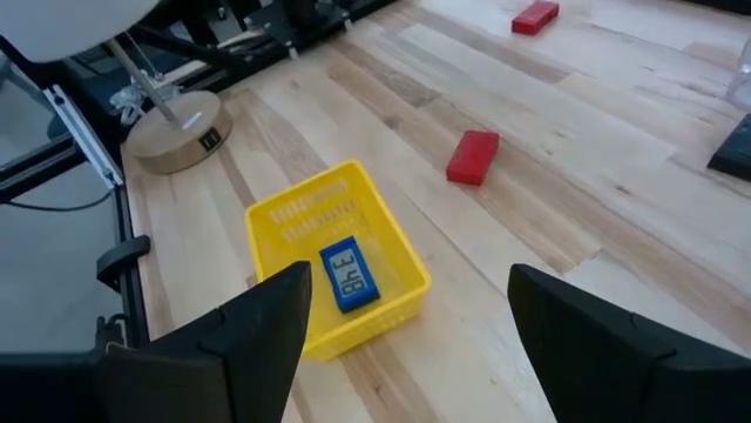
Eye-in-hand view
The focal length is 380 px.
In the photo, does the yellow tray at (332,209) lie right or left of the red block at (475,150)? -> Left.
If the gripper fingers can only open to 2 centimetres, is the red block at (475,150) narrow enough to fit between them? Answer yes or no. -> No.
